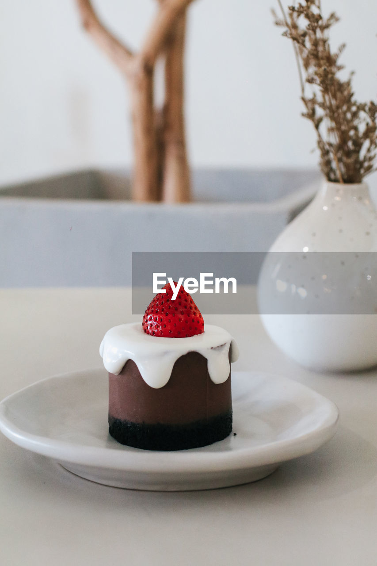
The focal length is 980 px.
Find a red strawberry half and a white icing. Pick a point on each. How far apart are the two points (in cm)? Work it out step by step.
Red strawberry half: at (173, 315), depth ≈ 49.5 cm
White icing: at (165, 352), depth ≈ 46.9 cm
Gap across the image ≈ 1.7 cm
Depth gap = 49.5 - 46.9 = 2.6 cm
Total distance = √(gap across the image² + depth gap²) = √(1.7² + 2.6²) = 3.1 cm
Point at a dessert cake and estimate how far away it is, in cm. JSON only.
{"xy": [169, 377], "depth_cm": 47.0}
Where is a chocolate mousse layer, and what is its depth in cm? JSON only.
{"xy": [169, 407], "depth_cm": 47.3}
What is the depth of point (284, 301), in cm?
65.3
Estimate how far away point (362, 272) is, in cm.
63.7
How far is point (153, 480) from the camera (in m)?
0.442
